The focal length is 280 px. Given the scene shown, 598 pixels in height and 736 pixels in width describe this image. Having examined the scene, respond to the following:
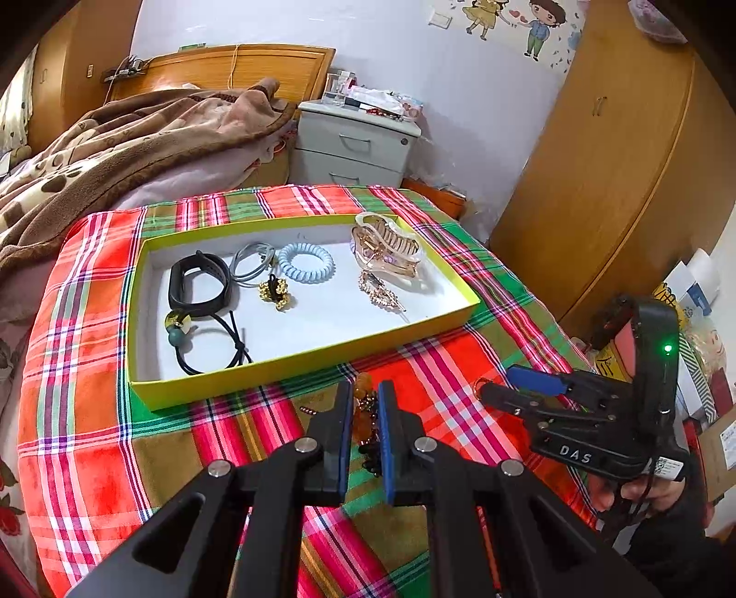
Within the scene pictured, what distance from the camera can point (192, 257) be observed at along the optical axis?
20.8 cm

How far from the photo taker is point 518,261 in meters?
1.102

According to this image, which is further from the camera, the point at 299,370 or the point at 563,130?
the point at 563,130

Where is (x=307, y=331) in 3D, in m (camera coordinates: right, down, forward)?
(-0.043, 0.011, 0.211)

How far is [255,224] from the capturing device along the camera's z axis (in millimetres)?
243

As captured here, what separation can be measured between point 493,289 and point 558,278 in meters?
0.707

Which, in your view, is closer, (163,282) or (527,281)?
(163,282)

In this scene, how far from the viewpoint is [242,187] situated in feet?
2.122

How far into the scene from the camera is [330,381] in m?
0.188

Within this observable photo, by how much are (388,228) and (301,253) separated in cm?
9.2

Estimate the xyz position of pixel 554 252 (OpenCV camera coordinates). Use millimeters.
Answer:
(693, -233, 842)

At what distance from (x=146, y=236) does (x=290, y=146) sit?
75.8 cm

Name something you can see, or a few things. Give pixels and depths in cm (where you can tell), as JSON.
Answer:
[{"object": "grey nightstand", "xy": [354, 142], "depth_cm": 78.6}, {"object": "dark beaded necklace", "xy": [363, 416]}, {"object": "wooden wardrobe", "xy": [598, 183]}, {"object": "yellow-green tray", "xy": [299, 363], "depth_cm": 16.8}, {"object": "blue spiral hair tie", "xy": [305, 262]}, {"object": "brown blanket", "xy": [115, 147]}]

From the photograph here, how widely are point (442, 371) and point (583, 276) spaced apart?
79.3 cm

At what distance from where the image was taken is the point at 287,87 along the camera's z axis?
0.905 metres

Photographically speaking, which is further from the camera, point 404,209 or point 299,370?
point 404,209

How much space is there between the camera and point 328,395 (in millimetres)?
180

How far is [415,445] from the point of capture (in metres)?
0.077
